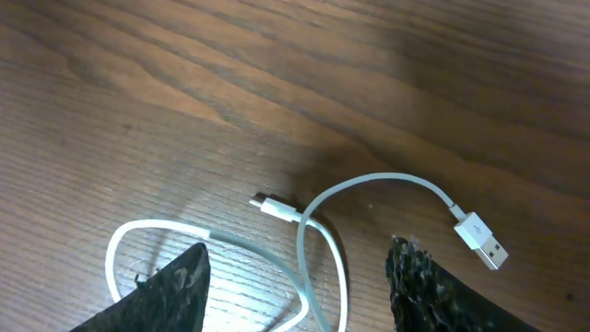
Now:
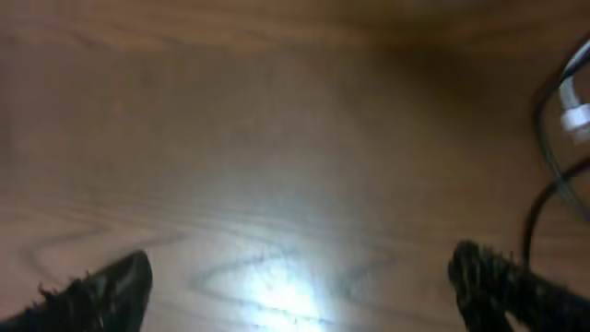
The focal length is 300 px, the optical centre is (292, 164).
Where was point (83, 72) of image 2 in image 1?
[65, 143]
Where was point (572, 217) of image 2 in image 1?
out of view
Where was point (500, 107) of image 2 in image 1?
out of view
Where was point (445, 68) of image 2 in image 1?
out of view
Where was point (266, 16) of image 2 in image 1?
[403, 144]
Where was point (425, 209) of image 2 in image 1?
out of view
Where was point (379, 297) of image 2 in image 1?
out of view
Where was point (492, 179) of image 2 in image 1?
out of view
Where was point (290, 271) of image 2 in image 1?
out of view
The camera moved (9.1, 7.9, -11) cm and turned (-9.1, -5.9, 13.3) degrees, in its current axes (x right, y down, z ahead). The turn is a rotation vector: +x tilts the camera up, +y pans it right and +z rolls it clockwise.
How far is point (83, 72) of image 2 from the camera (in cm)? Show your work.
In image 1: (65, 143)
Lens distortion: small
With the camera's turn undone = (65, 143) rotated by (9.1, 5.9, -13.3) degrees = (104, 145)
Disparity in y = 145 - 72 = 73 px
Pixels from centre = 145 - 164 = -19 px
Depth = (focal length · move down - pixels from centre · move ahead) / disparity = (300 · 7.9 - (-19) · (-11)) / 73 = (2370 - 209) / 73 = 2161 / 73 = 29.6 cm
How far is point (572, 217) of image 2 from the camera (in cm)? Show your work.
In image 1: out of view, so can't triangulate
Depth ≈ 23.5 cm
